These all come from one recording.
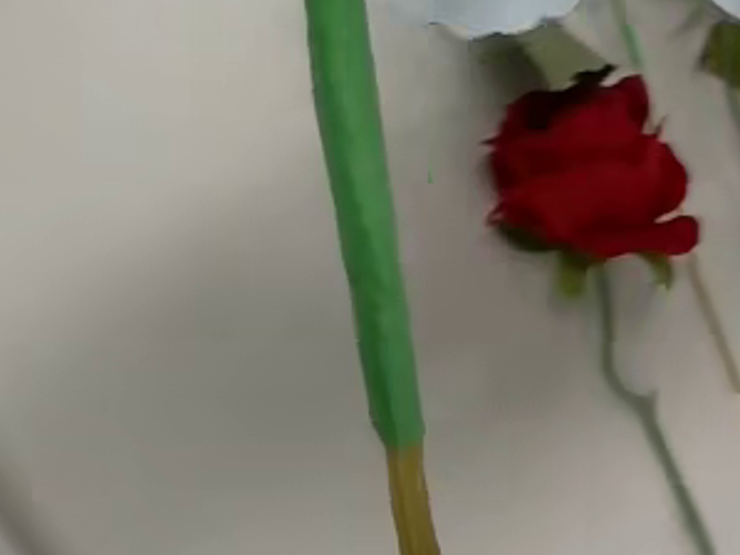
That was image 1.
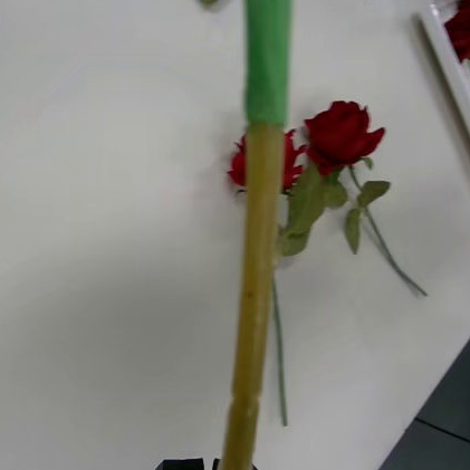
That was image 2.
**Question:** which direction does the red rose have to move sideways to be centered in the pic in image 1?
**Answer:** Left.

